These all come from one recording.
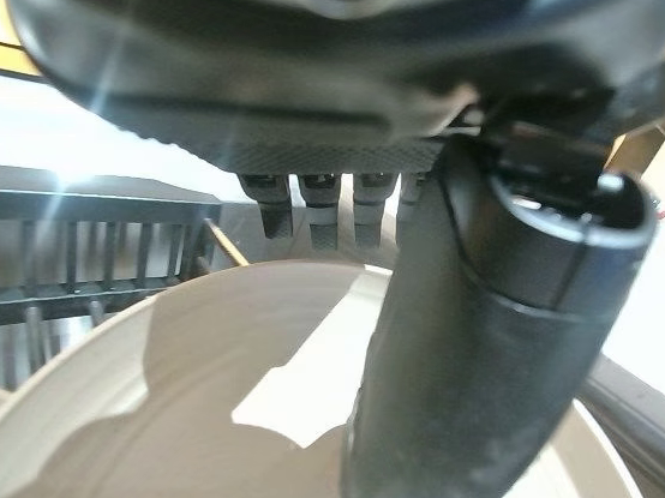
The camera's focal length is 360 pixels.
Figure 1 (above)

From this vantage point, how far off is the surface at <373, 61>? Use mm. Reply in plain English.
The camera is 51 mm from the surface at <373, 61>.
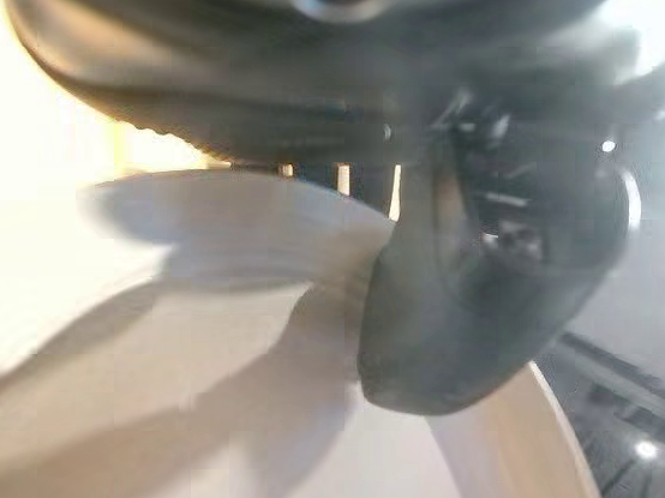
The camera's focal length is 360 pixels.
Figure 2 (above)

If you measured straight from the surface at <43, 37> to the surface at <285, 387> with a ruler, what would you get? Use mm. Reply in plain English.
Estimated: 68 mm.
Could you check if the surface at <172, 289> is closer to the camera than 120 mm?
yes
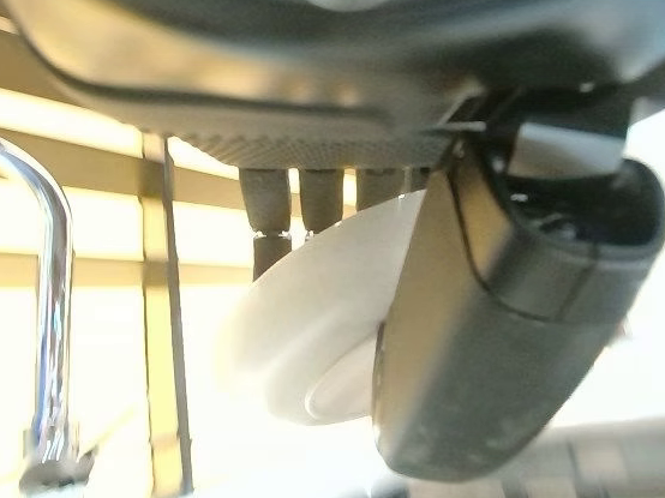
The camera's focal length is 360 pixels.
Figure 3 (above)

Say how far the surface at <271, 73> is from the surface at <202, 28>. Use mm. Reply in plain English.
I'd say 9 mm.
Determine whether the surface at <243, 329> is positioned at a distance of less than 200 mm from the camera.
yes
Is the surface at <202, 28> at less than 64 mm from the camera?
yes
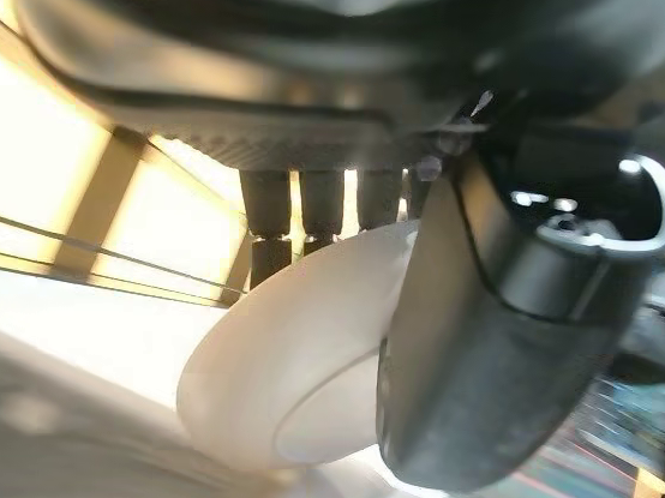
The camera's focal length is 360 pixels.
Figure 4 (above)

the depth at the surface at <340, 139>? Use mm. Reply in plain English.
The camera is 76 mm from the surface at <340, 139>.
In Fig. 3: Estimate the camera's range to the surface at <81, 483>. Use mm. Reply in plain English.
The surface at <81, 483> sits about 256 mm away.
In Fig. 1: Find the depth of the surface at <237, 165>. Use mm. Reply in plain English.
79 mm.
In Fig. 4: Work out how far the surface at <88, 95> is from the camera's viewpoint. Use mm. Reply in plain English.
I'd say 65 mm.
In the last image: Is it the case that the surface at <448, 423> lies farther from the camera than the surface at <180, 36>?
yes
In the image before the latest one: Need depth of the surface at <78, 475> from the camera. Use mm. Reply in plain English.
Depth: 257 mm.
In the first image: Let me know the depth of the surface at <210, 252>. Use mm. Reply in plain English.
342 mm from the camera.
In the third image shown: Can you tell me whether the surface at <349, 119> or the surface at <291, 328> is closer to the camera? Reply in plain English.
I'd say the surface at <349, 119>.
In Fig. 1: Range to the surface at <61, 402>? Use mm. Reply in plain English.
About 84 mm.
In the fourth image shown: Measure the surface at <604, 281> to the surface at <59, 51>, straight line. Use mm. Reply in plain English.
Estimated: 85 mm.
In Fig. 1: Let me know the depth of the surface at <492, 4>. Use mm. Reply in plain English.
Around 45 mm.
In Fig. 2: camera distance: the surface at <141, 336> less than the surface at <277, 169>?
yes
